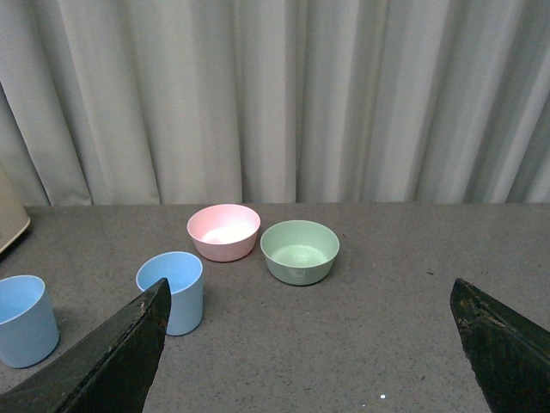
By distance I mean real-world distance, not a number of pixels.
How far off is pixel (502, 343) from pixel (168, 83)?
Just about 61.8 centimetres.
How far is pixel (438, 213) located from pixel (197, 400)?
approx 55.8 centimetres
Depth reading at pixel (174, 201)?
It's about 73.0 centimetres away.
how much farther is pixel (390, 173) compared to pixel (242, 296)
Something like 23.2 centimetres.
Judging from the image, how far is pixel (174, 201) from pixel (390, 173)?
approx 46.1 centimetres
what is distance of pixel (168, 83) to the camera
Somewhere near 59.1 centimetres.
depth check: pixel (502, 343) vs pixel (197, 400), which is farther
Pixel (197, 400) sits farther back.
